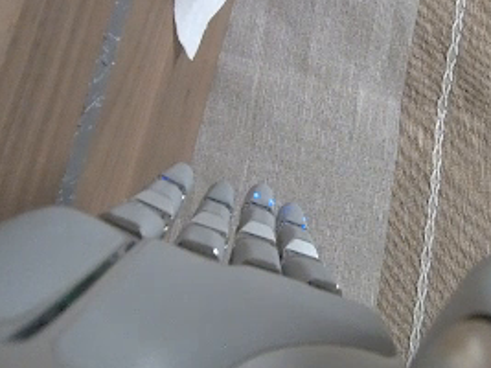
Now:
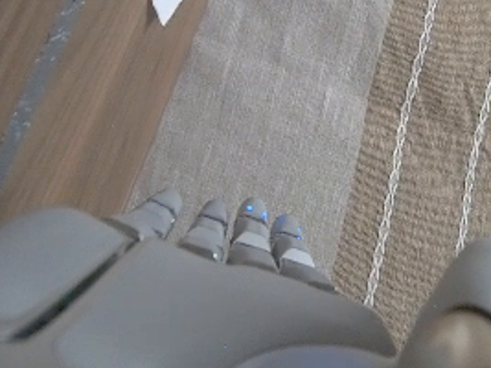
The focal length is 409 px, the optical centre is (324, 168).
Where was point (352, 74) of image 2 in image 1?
[383, 73]
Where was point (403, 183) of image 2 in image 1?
[446, 182]
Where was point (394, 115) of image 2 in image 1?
[431, 111]
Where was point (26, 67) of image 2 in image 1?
[66, 144]
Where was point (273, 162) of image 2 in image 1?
[310, 175]
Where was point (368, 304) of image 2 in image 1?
[419, 310]
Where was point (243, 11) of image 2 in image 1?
[266, 22]
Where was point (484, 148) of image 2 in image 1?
out of view
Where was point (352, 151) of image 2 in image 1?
[389, 155]
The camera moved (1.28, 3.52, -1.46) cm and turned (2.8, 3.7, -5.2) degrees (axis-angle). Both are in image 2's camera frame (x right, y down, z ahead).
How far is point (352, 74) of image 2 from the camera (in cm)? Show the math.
Same point in image 1: (383, 73)
Lens distortion: small, but non-square pixels can throw off triangulation
Depth by eye: about 53.9 cm
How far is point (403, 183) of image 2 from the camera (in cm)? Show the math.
Same point in image 1: (446, 182)
Lens distortion: small
Without the rotation = (446, 182) rotated by (-2.8, -3.7, 5.2) degrees = (416, 211)
Parallax in y = 211 - 183 = 28 px
Pixels from centre = 211 - 168 = 43 px
Depth = (focal length * move down - pixels from centre * move ahead) / parallax = (409 * 3.52 - 43 * (-1.46)) / 28 = (1439.68 - (-62.78)) / 28 = 1502.46 / 28 = 53.7 cm
